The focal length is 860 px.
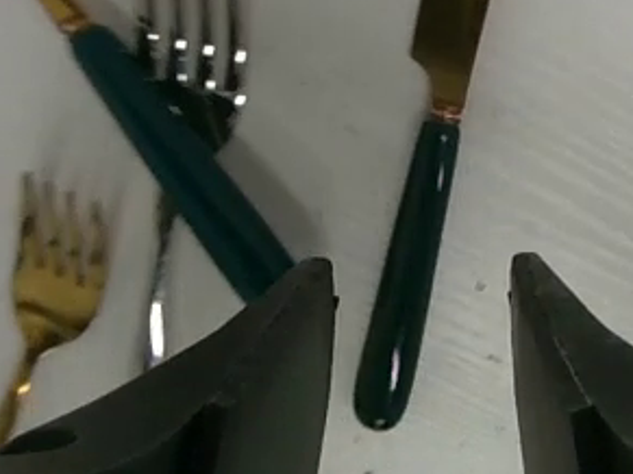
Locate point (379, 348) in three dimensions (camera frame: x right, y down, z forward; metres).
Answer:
(0.016, 0.027, 0.216)

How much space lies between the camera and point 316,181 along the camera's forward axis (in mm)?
212

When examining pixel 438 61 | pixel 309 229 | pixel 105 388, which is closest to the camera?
pixel 438 61

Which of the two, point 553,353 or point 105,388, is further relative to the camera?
point 105,388

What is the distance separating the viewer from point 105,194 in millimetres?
224

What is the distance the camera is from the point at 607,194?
0.652 ft

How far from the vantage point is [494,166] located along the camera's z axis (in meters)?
0.20

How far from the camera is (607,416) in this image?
7.6 cm

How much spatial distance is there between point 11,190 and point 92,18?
0.05 metres

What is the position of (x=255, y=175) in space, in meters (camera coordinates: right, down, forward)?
(-0.014, -0.015, 0.214)

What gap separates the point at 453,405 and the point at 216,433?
153mm

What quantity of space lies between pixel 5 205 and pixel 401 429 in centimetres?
11.6

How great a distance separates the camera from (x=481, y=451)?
228 mm

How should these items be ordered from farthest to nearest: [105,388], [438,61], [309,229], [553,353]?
[105,388], [309,229], [438,61], [553,353]

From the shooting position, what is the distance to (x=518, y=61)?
193 mm

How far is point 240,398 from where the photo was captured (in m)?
0.09

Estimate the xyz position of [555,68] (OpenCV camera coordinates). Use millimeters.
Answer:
(55, -39, 191)

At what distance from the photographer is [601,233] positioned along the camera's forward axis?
0.663ft

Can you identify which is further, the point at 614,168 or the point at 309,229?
the point at 309,229

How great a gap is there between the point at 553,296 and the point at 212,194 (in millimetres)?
105

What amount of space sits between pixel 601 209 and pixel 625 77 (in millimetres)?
33

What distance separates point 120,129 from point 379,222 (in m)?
0.07

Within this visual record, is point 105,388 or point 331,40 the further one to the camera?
point 105,388
